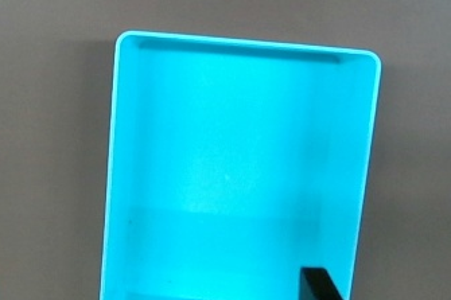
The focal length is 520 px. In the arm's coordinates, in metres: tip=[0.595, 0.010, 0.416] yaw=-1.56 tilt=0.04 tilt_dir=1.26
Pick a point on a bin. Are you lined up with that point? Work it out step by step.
Bin: pixel (236, 154)
Going straight down, the gripper lands at: (186, 102)
Gap right in the image ≈ 0.056 m
Gap up in the image ≈ -0.059 m
Image right, in the arm's axes = (cos(yaw), sin(yaw)) = (cos(-1.56), sin(-1.56)) = (0.011, -1.000)
Image up, in the arm's axes = (-sin(yaw), cos(yaw)) = (1.000, 0.011)
Move = gap right × image right + gap up × image up = 0.056 × (0.011, -1.000) + (-0.059) × (1.000, 0.011) = (-0.058, -0.057) m
New position = tip + move = (0.595, 0.010) + (-0.058, -0.057) = (0.537, -0.047) m
Distance to move = √((-0.058)² + (-0.057)²) = 0.081 m
Lined up (within 0.02 m)? 0.081 ≥ 0.02, so no
